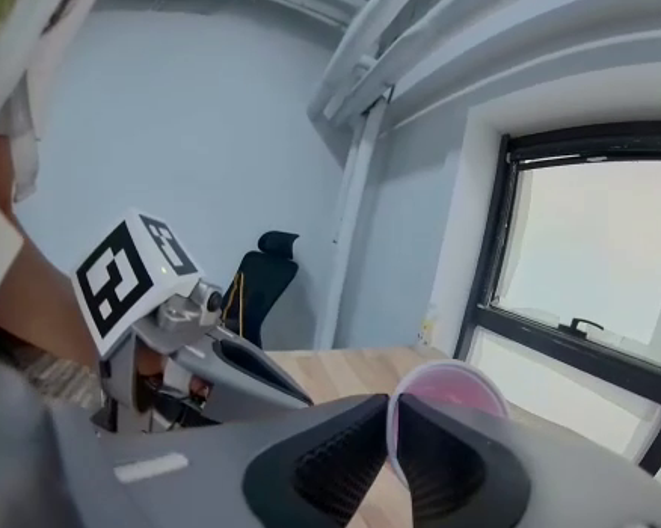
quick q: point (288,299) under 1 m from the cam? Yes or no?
no
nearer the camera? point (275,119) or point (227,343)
point (227,343)
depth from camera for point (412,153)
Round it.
1.2 m
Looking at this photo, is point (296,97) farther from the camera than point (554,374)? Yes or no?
yes
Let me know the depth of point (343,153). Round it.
1.7 m
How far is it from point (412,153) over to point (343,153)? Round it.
0.7 m
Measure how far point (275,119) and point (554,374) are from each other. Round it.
2.2 m
